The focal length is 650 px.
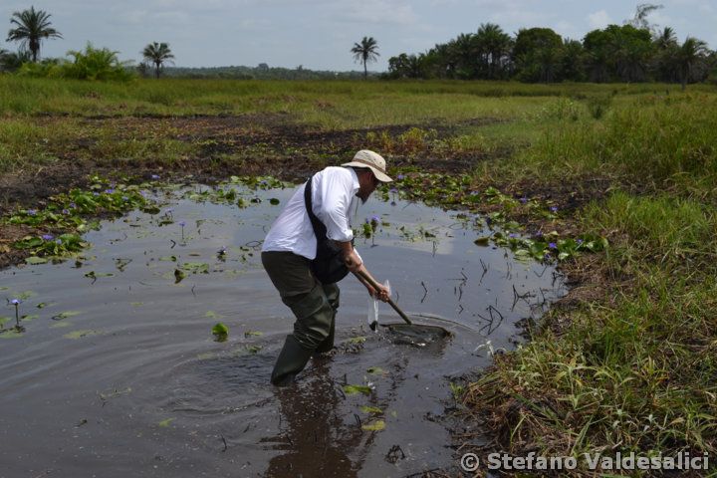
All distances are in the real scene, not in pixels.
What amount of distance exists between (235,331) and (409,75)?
75659 mm

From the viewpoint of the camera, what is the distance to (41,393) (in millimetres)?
4078

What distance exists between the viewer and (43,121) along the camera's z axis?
15781mm

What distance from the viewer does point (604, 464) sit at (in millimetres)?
3129

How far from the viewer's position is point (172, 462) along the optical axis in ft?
11.2

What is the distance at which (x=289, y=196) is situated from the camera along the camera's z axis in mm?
9750

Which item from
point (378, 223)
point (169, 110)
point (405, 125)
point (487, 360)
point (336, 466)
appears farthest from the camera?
point (169, 110)

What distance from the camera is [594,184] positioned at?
8.65m

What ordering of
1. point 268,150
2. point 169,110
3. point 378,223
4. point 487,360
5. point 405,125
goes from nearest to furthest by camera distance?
point 487,360
point 378,223
point 268,150
point 405,125
point 169,110

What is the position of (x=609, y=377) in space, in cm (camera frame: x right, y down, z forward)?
(144, 79, 370)

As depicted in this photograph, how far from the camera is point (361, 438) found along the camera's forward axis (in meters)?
3.71

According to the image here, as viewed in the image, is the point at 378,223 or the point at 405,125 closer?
the point at 378,223

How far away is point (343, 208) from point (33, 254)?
4.21 m

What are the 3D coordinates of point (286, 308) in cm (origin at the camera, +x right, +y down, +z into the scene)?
(-63, 60, 564)

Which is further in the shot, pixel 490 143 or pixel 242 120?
pixel 242 120

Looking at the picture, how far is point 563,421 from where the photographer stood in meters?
3.41

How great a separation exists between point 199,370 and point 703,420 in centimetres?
311

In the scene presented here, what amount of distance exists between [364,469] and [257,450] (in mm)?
605

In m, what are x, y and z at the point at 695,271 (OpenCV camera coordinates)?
(2.70, 0.26, 5.18)

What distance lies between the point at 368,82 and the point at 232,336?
39.2 m

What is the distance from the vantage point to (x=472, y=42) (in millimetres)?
72750

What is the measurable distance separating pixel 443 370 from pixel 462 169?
7.07m

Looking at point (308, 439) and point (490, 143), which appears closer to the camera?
point (308, 439)
